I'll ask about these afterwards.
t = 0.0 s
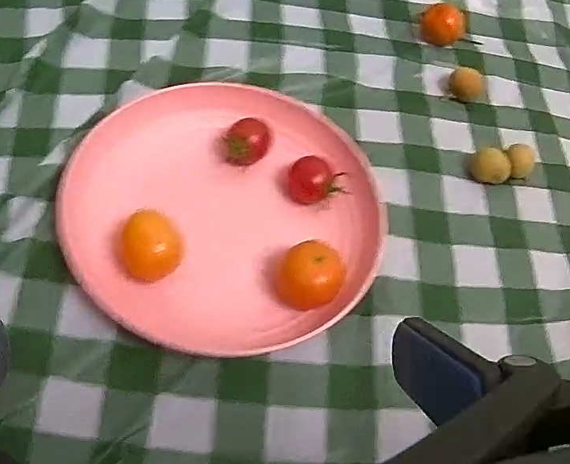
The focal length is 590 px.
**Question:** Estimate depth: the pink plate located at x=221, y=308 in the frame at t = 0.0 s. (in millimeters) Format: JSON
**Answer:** {"answer_mm": 336}

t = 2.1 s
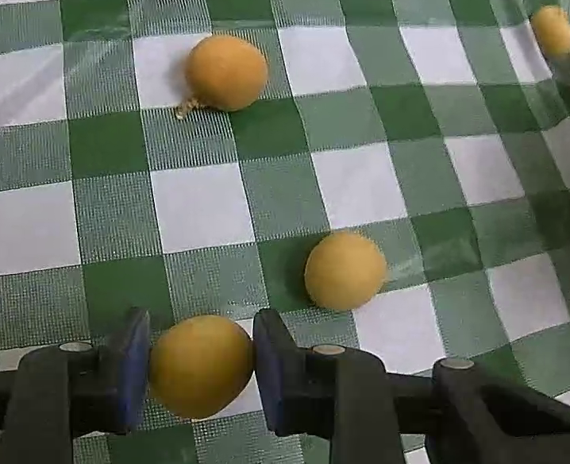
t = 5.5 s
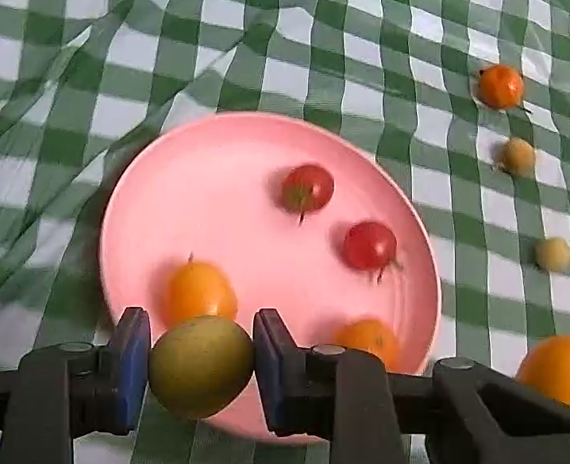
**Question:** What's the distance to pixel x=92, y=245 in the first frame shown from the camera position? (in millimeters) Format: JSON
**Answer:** {"answer_mm": 332}

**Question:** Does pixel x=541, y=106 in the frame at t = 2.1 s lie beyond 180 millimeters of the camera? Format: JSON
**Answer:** {"answer": true}

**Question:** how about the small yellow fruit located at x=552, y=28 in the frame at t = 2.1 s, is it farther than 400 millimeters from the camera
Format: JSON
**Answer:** {"answer": false}

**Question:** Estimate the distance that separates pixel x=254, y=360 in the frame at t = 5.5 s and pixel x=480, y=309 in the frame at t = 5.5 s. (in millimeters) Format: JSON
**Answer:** {"answer_mm": 284}

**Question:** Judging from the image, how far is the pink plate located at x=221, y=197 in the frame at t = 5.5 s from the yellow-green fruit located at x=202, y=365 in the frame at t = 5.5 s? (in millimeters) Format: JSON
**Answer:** {"answer_mm": 224}

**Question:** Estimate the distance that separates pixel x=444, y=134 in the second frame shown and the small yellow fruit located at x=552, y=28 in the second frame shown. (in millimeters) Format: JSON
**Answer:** {"answer_mm": 102}

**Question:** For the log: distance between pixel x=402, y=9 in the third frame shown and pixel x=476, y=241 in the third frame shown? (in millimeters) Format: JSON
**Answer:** {"answer_mm": 221}

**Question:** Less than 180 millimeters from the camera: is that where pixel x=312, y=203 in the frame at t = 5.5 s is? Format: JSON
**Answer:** {"answer": false}

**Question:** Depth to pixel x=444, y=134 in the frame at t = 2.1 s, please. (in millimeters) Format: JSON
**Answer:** {"answer_mm": 242}

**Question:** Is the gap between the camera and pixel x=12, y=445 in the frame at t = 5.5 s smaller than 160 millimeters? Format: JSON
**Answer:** {"answer": true}

